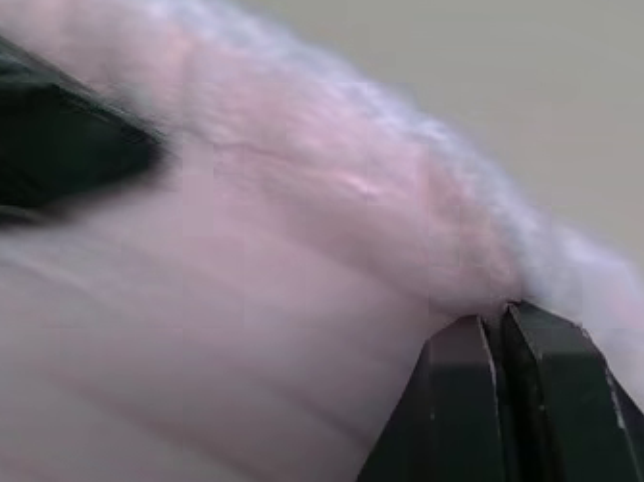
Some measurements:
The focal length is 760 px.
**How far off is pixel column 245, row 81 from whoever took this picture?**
The camera is 10.9cm from pixel column 245, row 81.

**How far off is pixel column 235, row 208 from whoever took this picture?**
The camera is 10.6cm from pixel column 235, row 208.

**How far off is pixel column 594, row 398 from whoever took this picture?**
The camera is 6.6cm from pixel column 594, row 398.

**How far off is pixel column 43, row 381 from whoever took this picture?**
The camera is 9.2cm from pixel column 43, row 381.

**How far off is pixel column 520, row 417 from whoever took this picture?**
The camera is 7.0cm from pixel column 520, row 417.

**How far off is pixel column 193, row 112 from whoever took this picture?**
The camera is 11.1cm from pixel column 193, row 112.

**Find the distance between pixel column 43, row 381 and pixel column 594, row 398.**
6.3cm

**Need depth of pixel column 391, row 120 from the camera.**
10.2cm from the camera.

